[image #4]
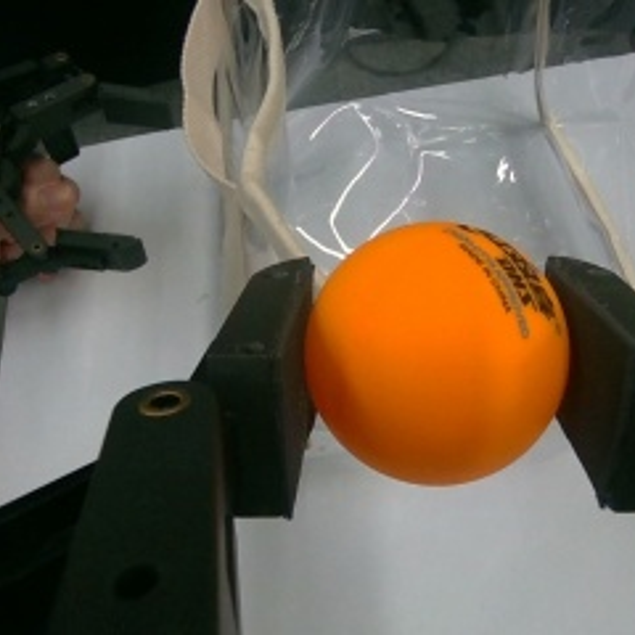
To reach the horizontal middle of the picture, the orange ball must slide left.
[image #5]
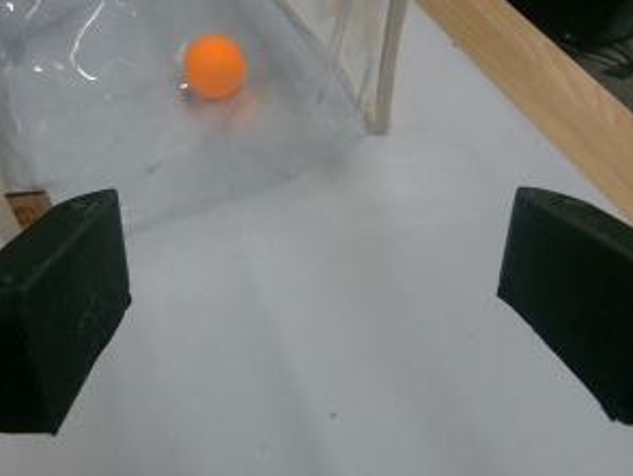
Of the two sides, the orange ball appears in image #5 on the left.
